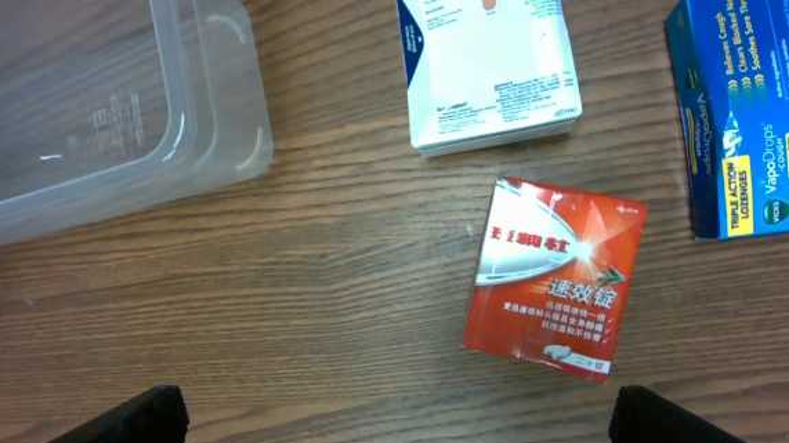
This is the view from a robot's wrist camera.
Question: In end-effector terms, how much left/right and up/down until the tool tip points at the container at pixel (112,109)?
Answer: left by 194 millimeters / up by 30 millimeters

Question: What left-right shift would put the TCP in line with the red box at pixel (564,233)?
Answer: right by 79 millimeters

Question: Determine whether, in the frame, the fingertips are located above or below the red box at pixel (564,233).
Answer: below

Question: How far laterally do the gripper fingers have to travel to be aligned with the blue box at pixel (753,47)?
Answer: right by 153 millimeters

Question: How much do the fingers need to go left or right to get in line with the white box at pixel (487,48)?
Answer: right by 43 millimeters

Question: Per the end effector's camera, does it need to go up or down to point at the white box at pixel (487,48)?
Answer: up

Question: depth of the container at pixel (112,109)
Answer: about 305 millimeters

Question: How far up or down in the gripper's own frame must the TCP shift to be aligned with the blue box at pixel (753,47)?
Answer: up by 70 millimeters

